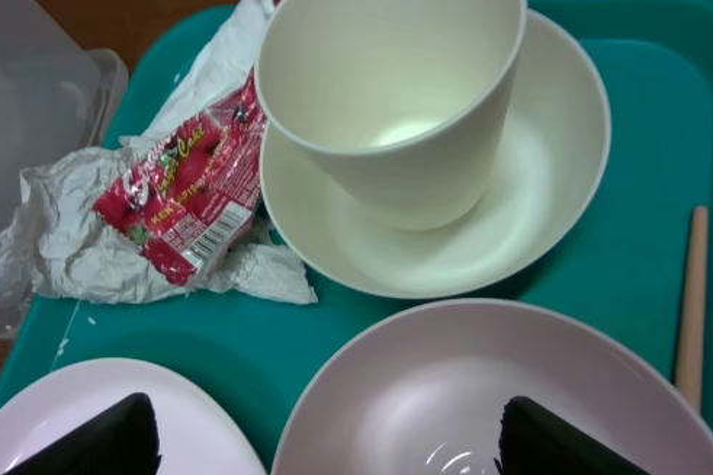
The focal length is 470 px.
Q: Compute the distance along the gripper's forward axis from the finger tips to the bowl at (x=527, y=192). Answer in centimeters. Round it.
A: Something like 11 cm.
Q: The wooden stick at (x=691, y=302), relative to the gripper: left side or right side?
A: From what I can see, right.
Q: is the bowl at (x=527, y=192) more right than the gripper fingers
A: yes
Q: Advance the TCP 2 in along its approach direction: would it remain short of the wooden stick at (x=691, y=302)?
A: yes
